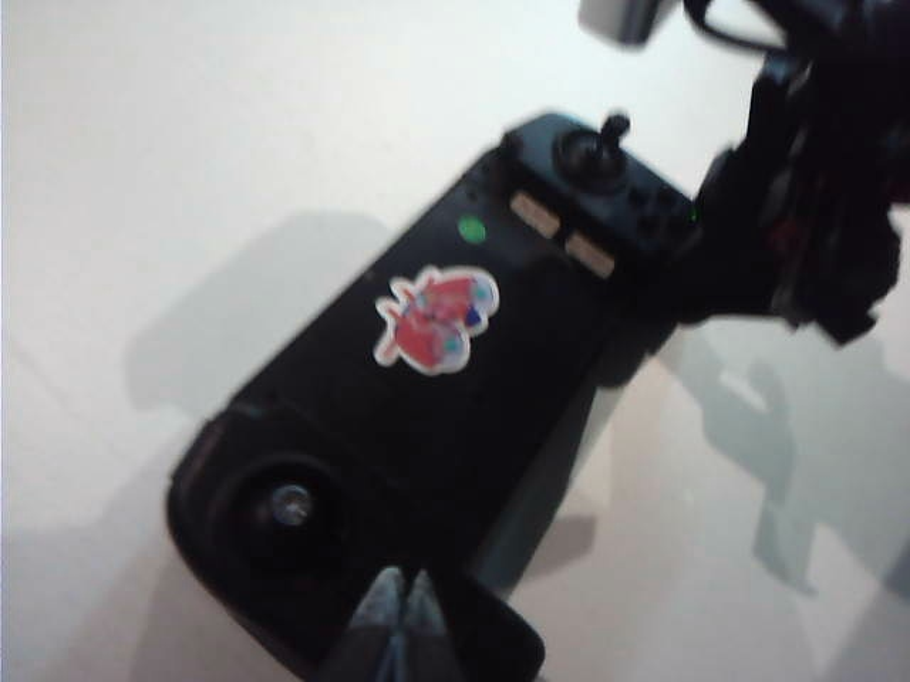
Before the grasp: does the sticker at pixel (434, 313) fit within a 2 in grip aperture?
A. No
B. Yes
B.

